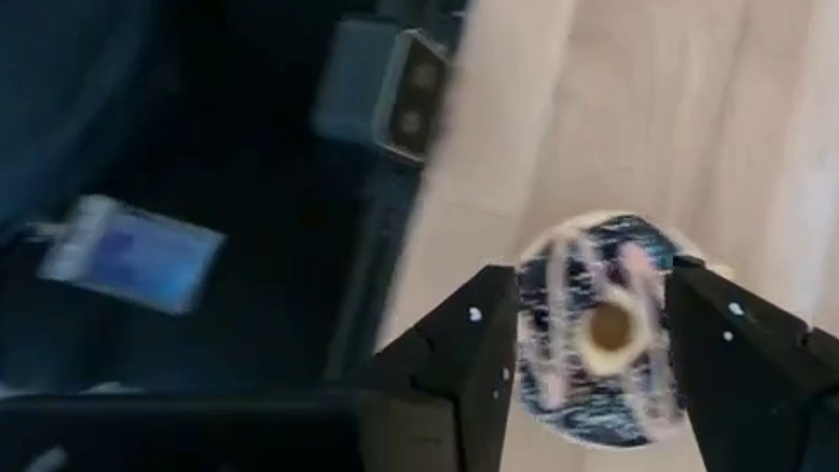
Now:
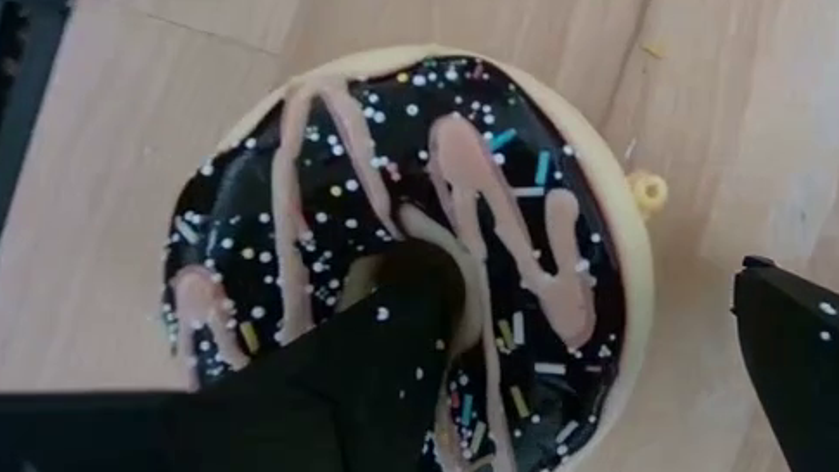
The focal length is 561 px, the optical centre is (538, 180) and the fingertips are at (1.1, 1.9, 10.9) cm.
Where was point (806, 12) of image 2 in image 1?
[796, 171]
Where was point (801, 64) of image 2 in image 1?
[796, 200]
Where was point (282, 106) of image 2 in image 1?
[553, 242]
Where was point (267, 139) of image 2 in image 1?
[544, 256]
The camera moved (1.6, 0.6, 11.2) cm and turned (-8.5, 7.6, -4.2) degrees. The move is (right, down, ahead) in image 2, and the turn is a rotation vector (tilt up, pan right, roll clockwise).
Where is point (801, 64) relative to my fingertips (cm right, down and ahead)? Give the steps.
In image 1: (796, 200)
Lens distortion: small
Without the rotation = (796, 200) rotated by (8.5, -7.6, 4.2) degrees = (712, 133)
Parallax in x = 712 − 801 = -89 px
Pixels from centre = 712 − 538 = 174 px
Depth = (focal length × move right − pixels from centre × move ahead) / parallax = (561 × 1.6 − 174 × 11.2) / (-89) = (897.6 − 1948.8) / (-89) = -1051.2 / (-89) = 11.8 cm
Right of the camera = (x − centre x) × depth / focal length = (801 − 538) × 11.8 / 561 = 5.5 cm
Down from the camera = (y − centre y) × depth / focal length = (64 − 180) × 11.8 / 561 = -2.4 cm
Offset = (right, down, depth) − fingertips = (5.5, -2.4, 11.8) − (1.1, 1.9, 10.9) = (4.4, -4.3, 0.9) cm
Between the fingers? no
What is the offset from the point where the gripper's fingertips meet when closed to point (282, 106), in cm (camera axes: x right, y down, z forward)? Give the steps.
In image 1: (553, 242)
Lens distortion: small
Without the rotation = (553, 242) rotated by (8.5, -7.6, 4.2) degrees = (477, 157)
Parallax in x = 477 − 282 = 195 px
Pixels from centre = 477 − 538 = -61 px
Depth = (focal length × move right − pixels from centre × move ahead) / parallax = (561 × 1.6 − (-61) × 11.2) / 195 = (897.6 − (-683.2)) / 195 = 1580.8 / 195 = 8.1 cm
Right of the camera = (x − centre x) × depth / focal length = (282 − 538) × 8.1 / 561 = -3.7 cm
Down from the camera = (y − centre y) × depth / focal length = (106 − 180) × 8.1 / 561 = -1.1 cm
Offset = (right, down, depth) − fingertips = (-3.7, -1.1, 8.1) − (1.1, 1.9, 10.9) = (-4.8, -3.0, -2.8) cm
Between the fingers? no
